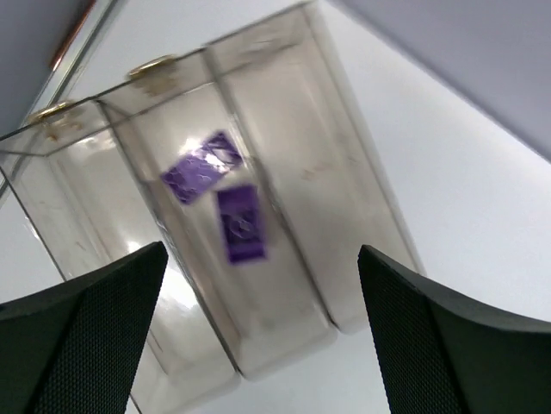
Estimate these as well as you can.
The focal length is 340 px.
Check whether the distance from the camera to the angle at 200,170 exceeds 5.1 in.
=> yes
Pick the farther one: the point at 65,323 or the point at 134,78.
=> the point at 134,78
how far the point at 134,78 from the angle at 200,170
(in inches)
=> 3.2 in
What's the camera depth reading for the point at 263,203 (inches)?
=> 11.7 in
